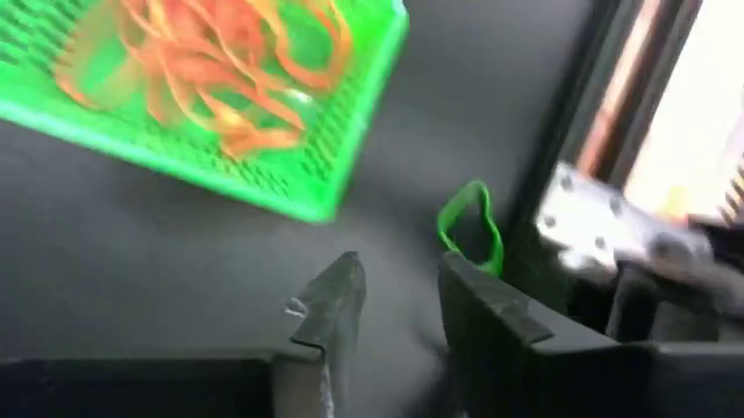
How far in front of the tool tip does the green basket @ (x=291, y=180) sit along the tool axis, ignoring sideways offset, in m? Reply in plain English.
0.103 meters or so.
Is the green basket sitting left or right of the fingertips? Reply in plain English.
Left, judging by the image.
